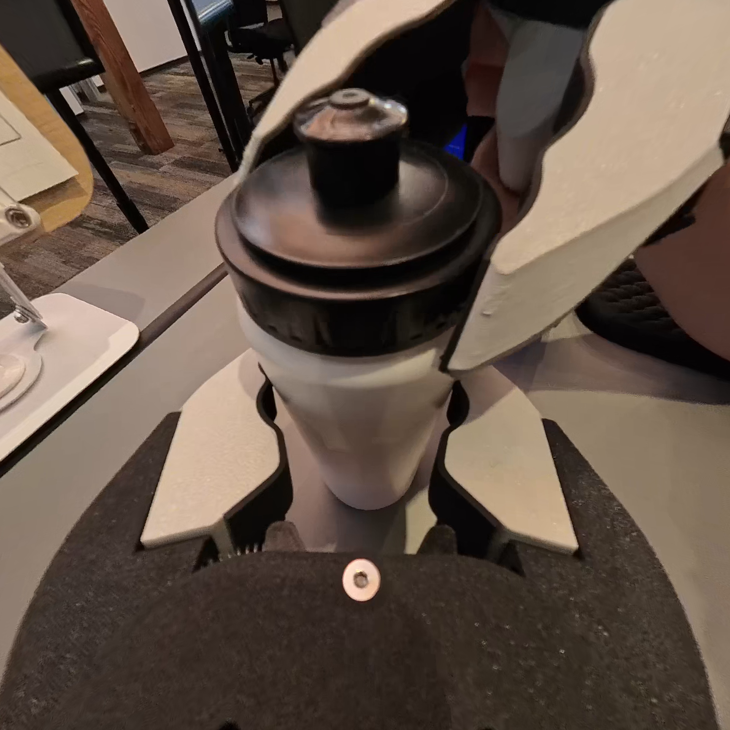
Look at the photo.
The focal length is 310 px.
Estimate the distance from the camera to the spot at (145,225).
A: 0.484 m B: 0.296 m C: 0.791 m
C

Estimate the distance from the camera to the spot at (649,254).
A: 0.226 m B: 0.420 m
A

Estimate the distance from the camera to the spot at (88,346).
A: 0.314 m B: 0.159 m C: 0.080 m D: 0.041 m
A

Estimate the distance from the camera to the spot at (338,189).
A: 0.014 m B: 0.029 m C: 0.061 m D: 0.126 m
C

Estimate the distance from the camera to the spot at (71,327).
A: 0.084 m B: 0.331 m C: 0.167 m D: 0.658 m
B

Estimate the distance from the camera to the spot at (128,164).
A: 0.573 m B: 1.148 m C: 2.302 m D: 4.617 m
C

